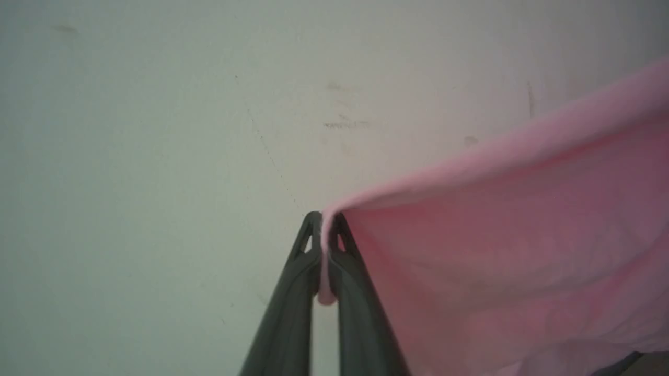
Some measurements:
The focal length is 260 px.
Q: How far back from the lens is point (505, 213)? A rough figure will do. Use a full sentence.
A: From the lens, point (505, 213) is about 15 cm away.
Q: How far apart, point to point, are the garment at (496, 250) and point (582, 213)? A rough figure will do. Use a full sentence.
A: A string stretched from the garment at (496, 250) to point (582, 213) would measure 6 cm.
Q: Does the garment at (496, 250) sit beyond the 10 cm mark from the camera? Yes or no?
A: Yes
